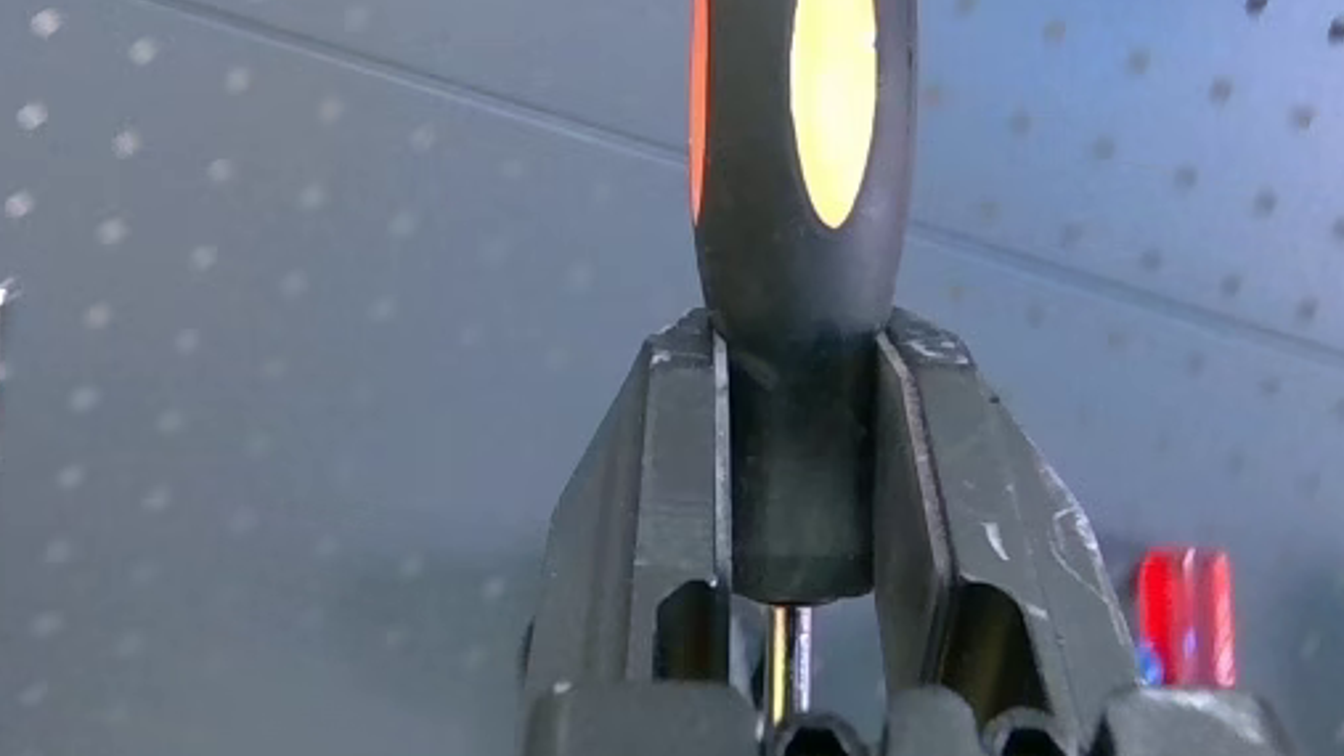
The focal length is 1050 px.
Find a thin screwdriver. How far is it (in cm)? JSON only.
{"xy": [804, 78], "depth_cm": 10.9}
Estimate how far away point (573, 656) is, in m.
0.075
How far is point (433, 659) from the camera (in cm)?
31.0
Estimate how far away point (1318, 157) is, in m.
0.286
